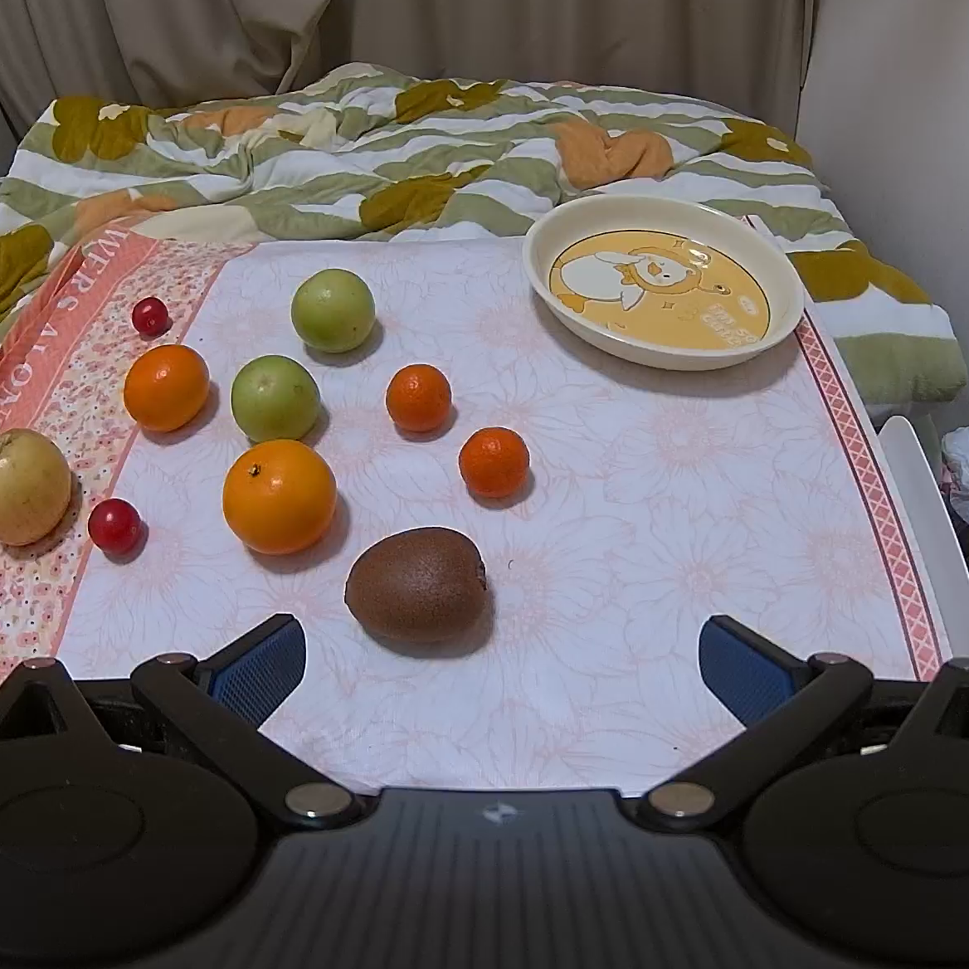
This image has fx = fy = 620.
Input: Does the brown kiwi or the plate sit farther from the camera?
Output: The plate
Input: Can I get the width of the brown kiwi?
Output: ~63 mm
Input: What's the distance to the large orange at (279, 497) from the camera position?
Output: ~278 mm
